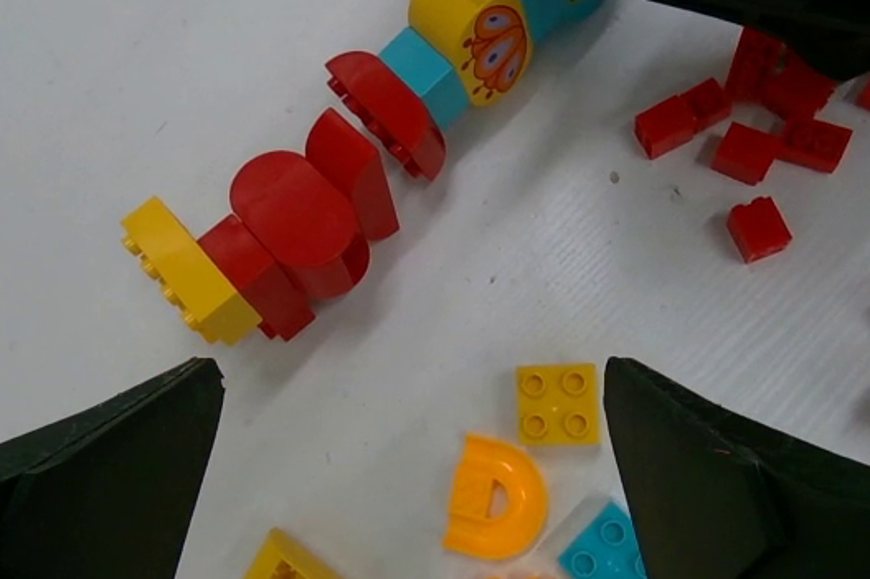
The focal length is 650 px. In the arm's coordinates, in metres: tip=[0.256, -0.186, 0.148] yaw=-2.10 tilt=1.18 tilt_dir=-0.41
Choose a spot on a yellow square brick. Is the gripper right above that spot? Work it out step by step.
Yellow square brick: pixel (557, 398)
Spot straight below the gripper: (515, 421)
Gap right in the image ~ 0.021 m
Gap up in the image ~ 0.006 m
Image right, in the arm's axes = (cos(yaw), sin(yaw)) = (cos(-2.10), sin(-2.10)) = (-0.505, -0.863)
Image up, in the arm's axes = (-sin(yaw), cos(yaw)) = (0.863, -0.505)
Move = gap right * image right + gap up * image up = 0.021 * (-0.505, -0.863) + 0.006 * (0.863, -0.505) = (-0.005, -0.021) m
New position = tip + move = (0.256, -0.186) + (-0.005, -0.021) = (0.251, -0.207) m
Distance to move = sqrt((-0.005)**2 + (-0.021)**2) = 0.022 m
Lined up (within 0.02 m)? 0.022 >= 0.02, so no
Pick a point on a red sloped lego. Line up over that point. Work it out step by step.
Red sloped lego: pixel (364, 81)
Spot straight below the gripper: (515, 421)
Gap right in the image ~ -0.048 m
Gap up in the image ~ 0.140 m
Image right, in the arm's axes = (cos(yaw), sin(yaw)) = (cos(-2.10), sin(-2.10)) = (-0.505, -0.863)
Image up, in the arm's axes = (-sin(yaw), cos(yaw)) = (0.863, -0.505)
Move = gap right * image right + gap up * image up = -0.048 * (-0.505, -0.863) + 0.140 * (0.863, -0.505) = (0.145, -0.029) m
New position = tip + move = (0.256, -0.186) + (0.145, -0.029) = (0.401, -0.215) m
Distance to move = sqrt(0.145**2 + (-0.029)**2) = 0.148 m
Lined up already (within 0.02 m)? 0.148 >= 0.02, so no
